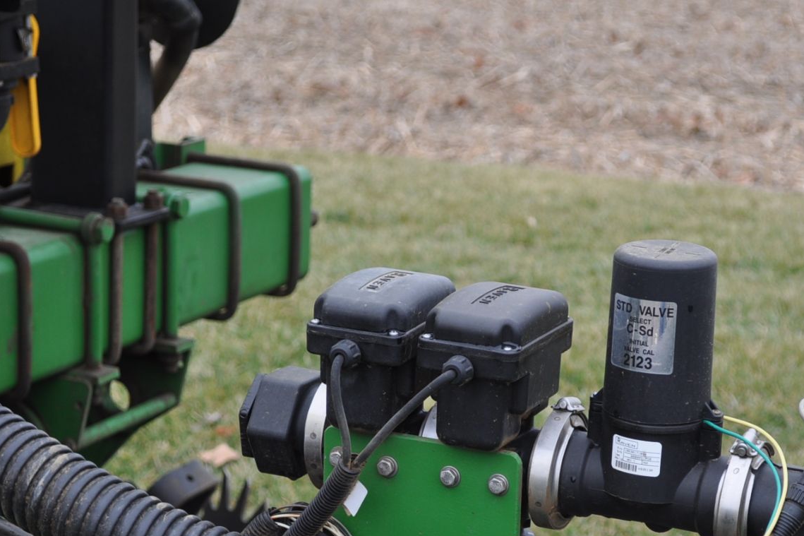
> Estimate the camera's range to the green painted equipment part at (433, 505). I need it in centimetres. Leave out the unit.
135.9
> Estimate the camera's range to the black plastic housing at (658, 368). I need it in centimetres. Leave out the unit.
129.7
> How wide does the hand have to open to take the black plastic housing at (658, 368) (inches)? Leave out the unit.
2.6
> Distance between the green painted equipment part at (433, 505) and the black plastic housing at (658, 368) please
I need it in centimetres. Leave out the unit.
17.8
